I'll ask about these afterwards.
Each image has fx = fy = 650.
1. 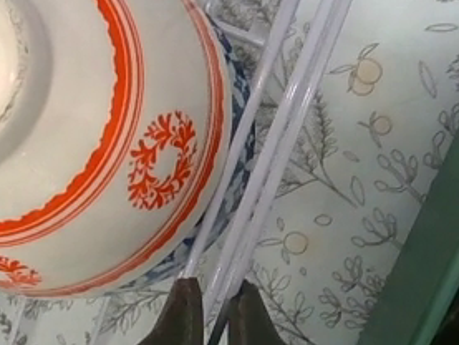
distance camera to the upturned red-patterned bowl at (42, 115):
15.2 cm
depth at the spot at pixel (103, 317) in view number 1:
26.1 cm
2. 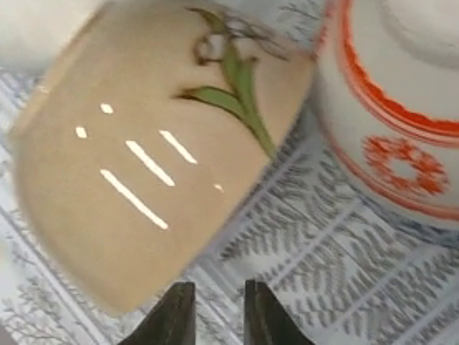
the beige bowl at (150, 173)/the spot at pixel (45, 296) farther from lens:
the spot at pixel (45, 296)
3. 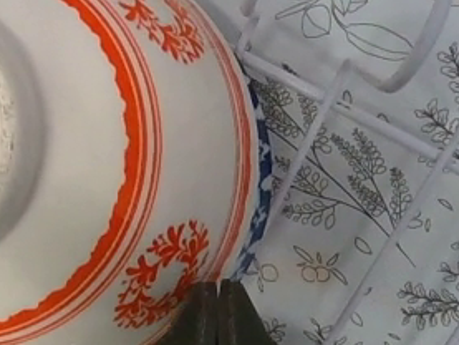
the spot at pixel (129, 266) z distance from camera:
12.8 cm
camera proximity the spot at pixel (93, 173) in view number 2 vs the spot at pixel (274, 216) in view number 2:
the spot at pixel (93, 173) in view number 2
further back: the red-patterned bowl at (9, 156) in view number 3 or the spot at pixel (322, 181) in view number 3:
the spot at pixel (322, 181) in view number 3
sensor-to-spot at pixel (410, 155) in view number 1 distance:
24.4 cm
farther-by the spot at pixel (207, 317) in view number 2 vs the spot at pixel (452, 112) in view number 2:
12.5 cm
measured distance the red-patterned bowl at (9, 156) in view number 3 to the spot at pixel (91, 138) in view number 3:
1.7 cm
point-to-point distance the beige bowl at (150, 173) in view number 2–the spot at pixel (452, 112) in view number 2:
8.5 cm
